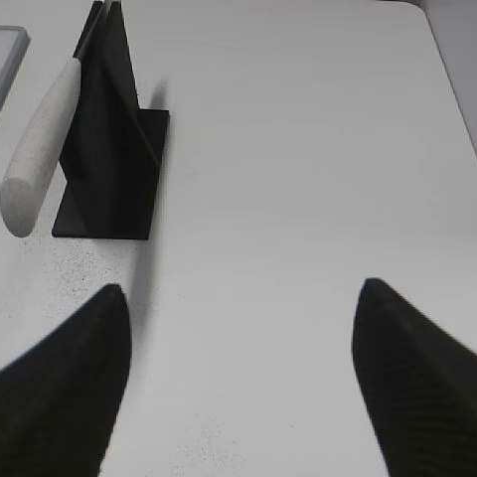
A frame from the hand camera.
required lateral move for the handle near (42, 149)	Left
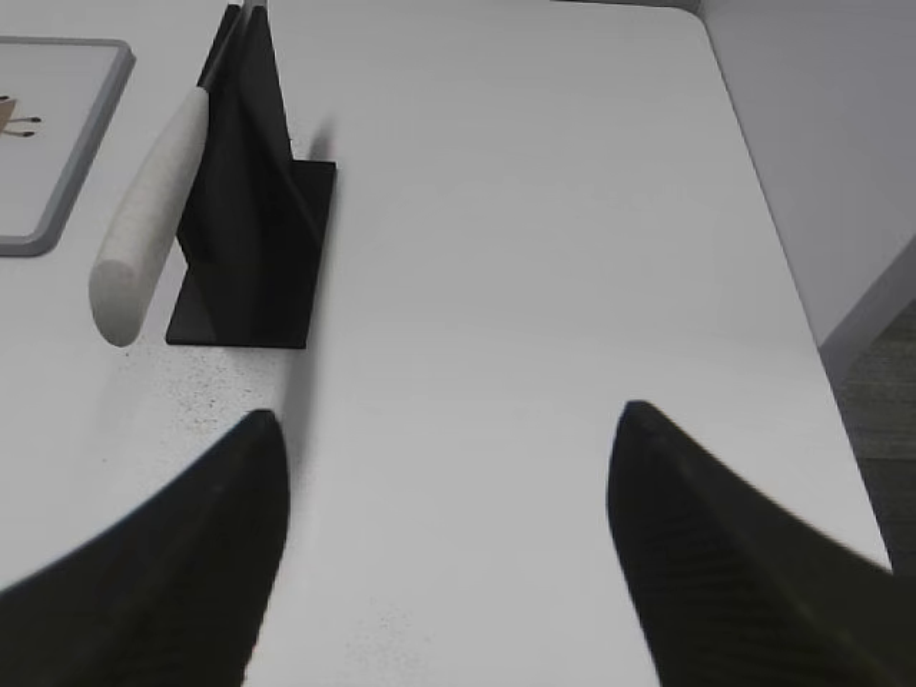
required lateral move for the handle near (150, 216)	Left
